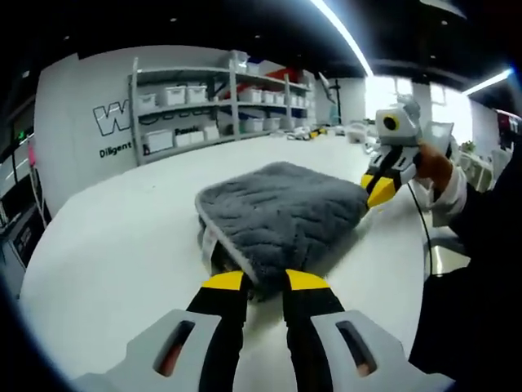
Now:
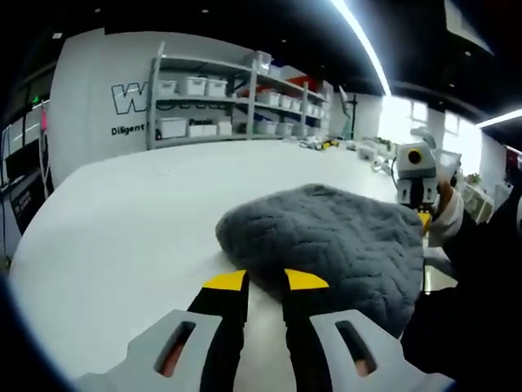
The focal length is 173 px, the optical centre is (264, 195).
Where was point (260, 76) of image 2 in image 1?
[239, 75]
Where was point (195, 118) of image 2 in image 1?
[180, 128]
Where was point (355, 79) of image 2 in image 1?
[334, 64]
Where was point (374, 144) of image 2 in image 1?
[363, 125]
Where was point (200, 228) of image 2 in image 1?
[184, 244]
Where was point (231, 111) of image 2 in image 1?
[215, 115]
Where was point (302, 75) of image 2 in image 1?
[281, 68]
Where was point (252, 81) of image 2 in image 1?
[231, 81]
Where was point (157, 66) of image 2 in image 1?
[134, 82]
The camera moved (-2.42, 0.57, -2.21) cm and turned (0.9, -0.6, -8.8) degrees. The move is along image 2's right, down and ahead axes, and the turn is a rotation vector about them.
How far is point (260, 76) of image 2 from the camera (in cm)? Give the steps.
Same point in image 1: (239, 75)
Lens distortion: too large to triangulate
Estimated depth ≈ 256.6 cm
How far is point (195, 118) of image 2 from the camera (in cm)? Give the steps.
Same point in image 1: (180, 128)
Lens distortion: too large to triangulate
Estimated depth ≈ 269.4 cm
